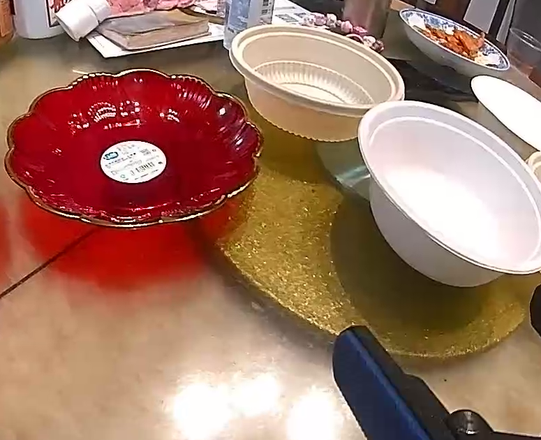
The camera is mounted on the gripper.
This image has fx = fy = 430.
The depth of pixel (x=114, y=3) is 17.0 inches.
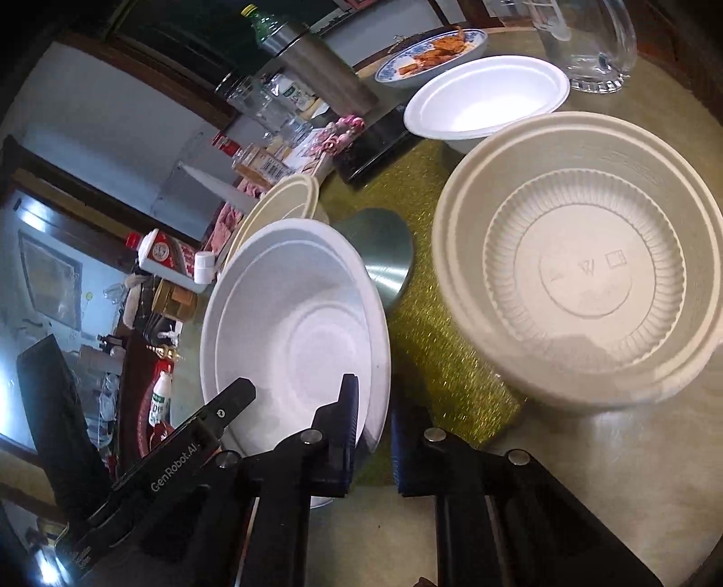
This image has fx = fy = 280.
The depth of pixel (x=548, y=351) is 4.4 inches.
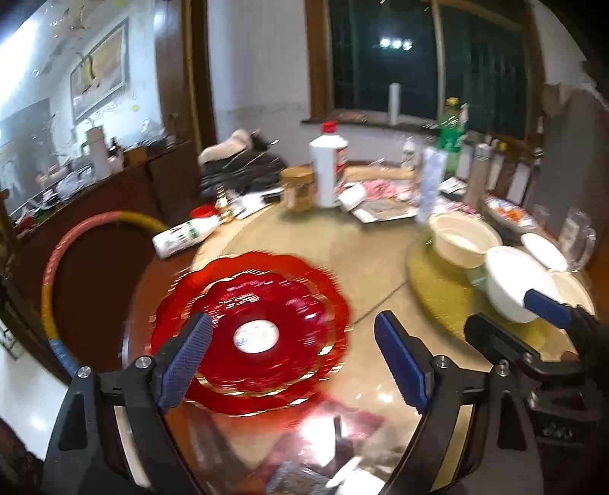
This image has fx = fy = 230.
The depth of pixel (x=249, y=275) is 11.3 inches.
